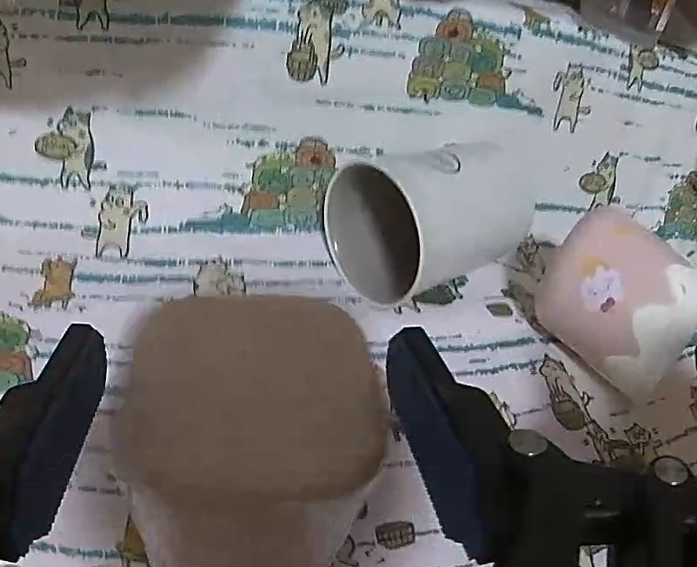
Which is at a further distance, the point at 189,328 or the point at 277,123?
the point at 277,123

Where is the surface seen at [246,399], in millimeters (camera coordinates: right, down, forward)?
(-23, 28, 124)

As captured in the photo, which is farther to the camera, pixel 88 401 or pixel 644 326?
pixel 644 326

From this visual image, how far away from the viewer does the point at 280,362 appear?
135mm

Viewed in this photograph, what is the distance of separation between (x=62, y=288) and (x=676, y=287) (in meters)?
0.334

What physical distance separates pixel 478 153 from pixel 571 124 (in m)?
0.117

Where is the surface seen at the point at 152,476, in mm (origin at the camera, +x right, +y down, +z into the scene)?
(-41, 44, 107)

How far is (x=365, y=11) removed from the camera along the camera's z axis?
0.946 feet

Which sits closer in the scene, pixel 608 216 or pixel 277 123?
pixel 608 216

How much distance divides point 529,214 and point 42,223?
0.308m

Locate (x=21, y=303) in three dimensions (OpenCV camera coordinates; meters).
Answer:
(-0.175, 0.017, 0.252)

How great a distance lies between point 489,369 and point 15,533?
260 mm

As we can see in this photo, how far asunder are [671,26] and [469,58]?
0.820ft

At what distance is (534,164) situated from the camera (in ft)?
1.244

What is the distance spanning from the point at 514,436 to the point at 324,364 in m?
0.063

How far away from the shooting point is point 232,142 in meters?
0.322

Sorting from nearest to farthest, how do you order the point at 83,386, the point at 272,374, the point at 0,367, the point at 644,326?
the point at 83,386
the point at 272,374
the point at 0,367
the point at 644,326

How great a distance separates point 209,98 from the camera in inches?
11.81

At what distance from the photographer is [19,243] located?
283 mm

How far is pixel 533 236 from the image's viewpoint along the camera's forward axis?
1.314ft

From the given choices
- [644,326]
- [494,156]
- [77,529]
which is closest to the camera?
[77,529]

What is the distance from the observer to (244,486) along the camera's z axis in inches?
4.29

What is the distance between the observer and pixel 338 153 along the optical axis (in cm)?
34.4
